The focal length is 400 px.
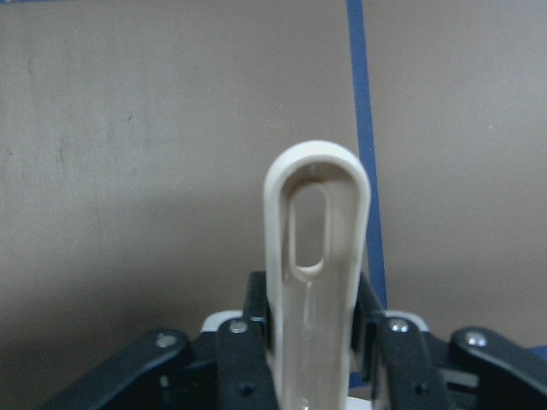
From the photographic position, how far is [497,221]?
242 millimetres

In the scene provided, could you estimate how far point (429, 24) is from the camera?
0.24 meters

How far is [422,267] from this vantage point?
23.6cm

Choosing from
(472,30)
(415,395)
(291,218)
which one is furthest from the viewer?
(472,30)

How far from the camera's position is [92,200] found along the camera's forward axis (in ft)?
0.73

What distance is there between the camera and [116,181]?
22.5cm

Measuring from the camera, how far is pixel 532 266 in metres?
0.24

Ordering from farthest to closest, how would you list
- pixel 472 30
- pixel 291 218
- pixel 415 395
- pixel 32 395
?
pixel 472 30 > pixel 32 395 > pixel 291 218 > pixel 415 395

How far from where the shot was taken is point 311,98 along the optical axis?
0.24m

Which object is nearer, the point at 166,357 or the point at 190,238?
the point at 166,357

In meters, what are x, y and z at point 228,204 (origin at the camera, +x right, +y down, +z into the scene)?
(-0.028, 0.000, 0.229)

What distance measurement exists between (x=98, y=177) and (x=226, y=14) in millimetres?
121

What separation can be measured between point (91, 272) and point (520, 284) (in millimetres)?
253

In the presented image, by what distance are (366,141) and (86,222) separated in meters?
0.17

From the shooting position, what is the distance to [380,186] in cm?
23.7

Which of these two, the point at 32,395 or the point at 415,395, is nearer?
the point at 415,395

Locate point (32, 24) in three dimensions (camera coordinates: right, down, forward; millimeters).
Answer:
(-140, -103, 226)

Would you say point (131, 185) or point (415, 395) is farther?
point (131, 185)

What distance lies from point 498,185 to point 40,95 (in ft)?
0.91

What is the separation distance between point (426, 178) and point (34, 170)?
227mm

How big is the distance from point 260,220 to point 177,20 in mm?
127

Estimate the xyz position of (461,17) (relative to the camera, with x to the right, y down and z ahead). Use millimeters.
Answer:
(116, -117, 247)

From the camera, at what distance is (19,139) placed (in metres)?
0.22
